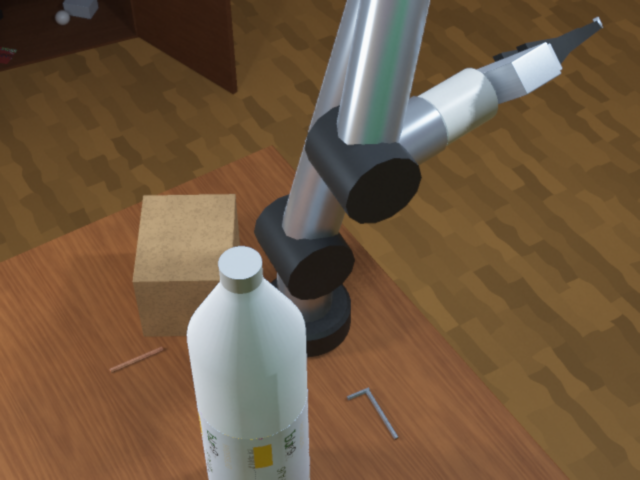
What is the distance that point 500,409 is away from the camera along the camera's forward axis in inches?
42.34

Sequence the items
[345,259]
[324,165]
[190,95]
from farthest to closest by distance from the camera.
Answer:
[190,95]
[345,259]
[324,165]

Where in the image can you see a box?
(180, 257)

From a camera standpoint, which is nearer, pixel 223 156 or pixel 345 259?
pixel 345 259

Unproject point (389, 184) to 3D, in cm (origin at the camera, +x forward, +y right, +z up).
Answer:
(90.3, 5.5, 4.4)

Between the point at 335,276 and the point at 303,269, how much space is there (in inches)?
1.65

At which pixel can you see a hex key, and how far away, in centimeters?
[377, 408], 107.3 centimeters

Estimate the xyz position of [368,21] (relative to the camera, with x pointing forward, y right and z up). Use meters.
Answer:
(0.860, 0.037, 0.165)

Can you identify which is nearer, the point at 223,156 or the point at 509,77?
the point at 509,77

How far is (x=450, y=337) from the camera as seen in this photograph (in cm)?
213.8

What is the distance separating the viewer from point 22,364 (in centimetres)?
111.5

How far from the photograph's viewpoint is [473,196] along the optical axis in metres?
2.386

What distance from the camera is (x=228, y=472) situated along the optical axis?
3.020 feet

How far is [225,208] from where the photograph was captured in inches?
44.68

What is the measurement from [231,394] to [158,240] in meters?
0.310

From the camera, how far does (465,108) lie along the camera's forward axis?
3.100 feet

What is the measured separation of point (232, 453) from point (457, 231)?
1479 millimetres

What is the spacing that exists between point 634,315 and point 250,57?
1094mm

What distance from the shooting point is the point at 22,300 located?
1.169 metres
